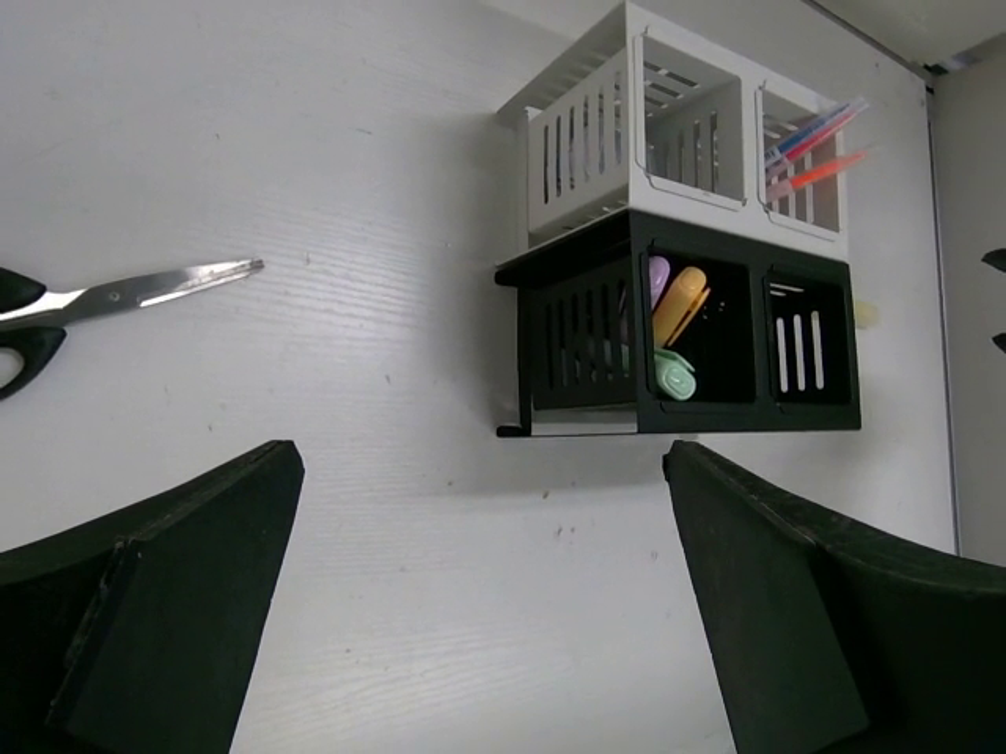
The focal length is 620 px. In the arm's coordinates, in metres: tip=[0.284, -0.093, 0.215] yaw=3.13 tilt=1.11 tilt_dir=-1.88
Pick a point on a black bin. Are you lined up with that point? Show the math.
Black bin: at (771, 341)
Going straight down, the gripper lands at: (296, 463)
Offset right in the picture: about 0.221 m
Offset up in the picture: about 0.065 m
Picture right, in the arm's axes = (cos(yaw), sin(yaw)) = (cos(3.13), sin(3.13)) = (-1.000, 0.012)
Picture up, in the arm's axes = (-sin(yaw), cos(yaw)) = (-0.012, -1.000)
Move = offset right * picture right + offset up * picture up = 0.221 * (-1.000, 0.012) + 0.065 * (-0.012, -1.000) = (-0.222, -0.062) m
Goal = tip + move = (0.284, -0.093) + (-0.222, -0.062) = (0.062, -0.155) m
Length of the move = sqrt((-0.222)^2 + (-0.062)^2) = 0.230 m
Lined up (within 0.02 m)? 0.230 >= 0.02, so no
